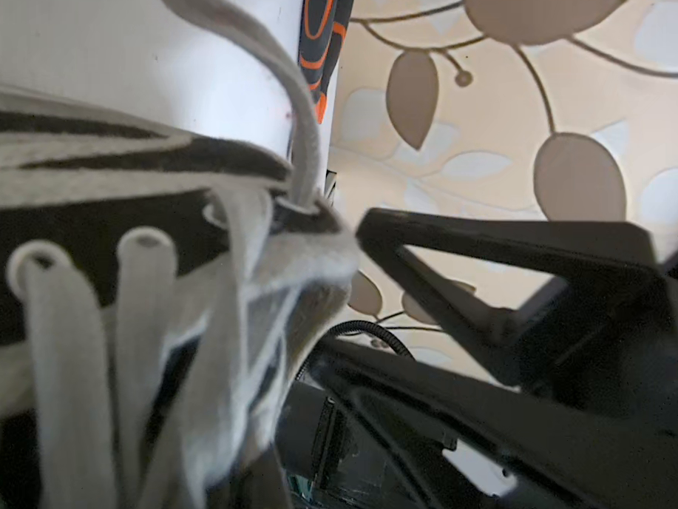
The distance from the camera to point <371, 91> minus the distance to point <179, 493> comes out to 51.3 centimeters.
Of point <521, 9> and point <414, 193>, the camera is farther from point <414, 193>.
Point <371, 91> lies at a distance from point <521, 9> of about 16.4 centimeters.
The image puts point <421, 78> at a depth of 55.9 centimeters.
The z-distance from the camera to point <609, 74> is 52.3 centimeters.
In camera coordinates, point <478, 69> has a depth of 54.2 centimeters.
